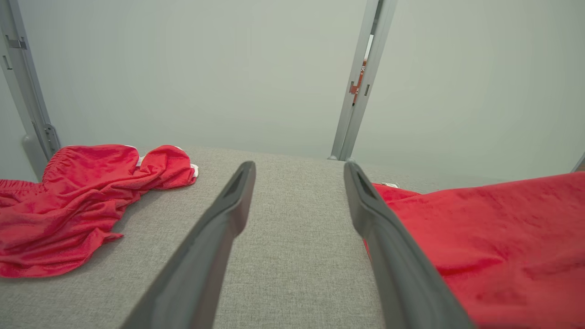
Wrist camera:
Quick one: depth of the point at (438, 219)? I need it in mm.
310 mm, roughly.
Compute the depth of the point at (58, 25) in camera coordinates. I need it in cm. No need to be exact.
Estimated at 60 cm.
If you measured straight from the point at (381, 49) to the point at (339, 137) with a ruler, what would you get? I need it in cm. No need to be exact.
It's about 30 cm.
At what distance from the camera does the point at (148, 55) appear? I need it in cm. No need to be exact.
The point at (148, 55) sits about 65 cm away.
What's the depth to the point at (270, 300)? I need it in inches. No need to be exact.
8 in or so.
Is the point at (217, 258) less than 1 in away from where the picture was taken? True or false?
False.
